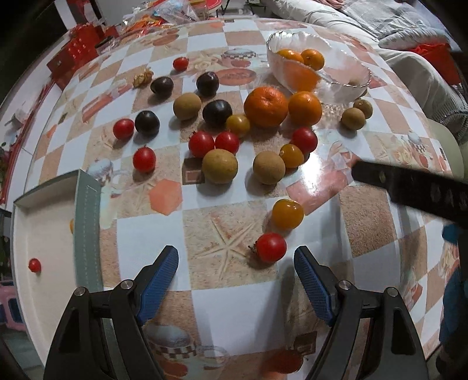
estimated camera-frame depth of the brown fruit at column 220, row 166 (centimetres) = 12.5
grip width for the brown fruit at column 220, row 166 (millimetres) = 27
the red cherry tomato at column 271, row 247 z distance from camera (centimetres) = 11.3
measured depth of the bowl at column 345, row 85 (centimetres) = 11.8
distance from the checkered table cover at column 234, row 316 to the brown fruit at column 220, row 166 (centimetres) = 11.1
